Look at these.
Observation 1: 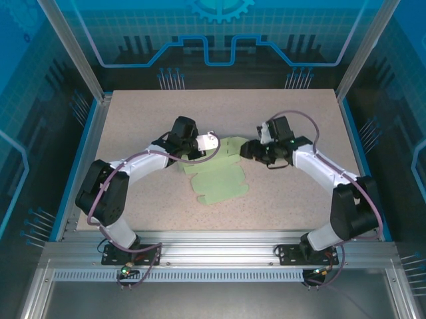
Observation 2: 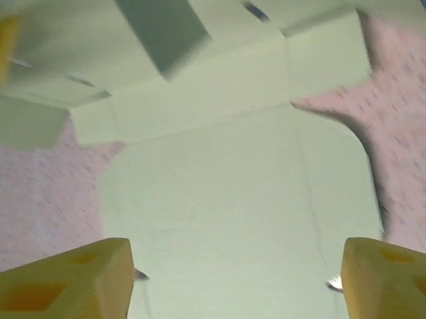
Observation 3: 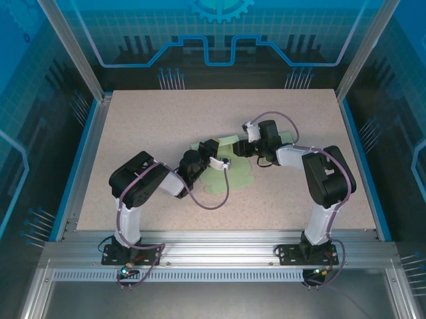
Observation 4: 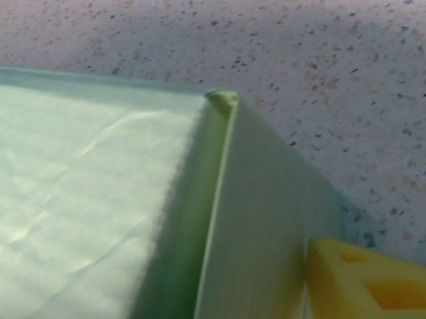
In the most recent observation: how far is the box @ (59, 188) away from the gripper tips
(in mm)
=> 48 mm
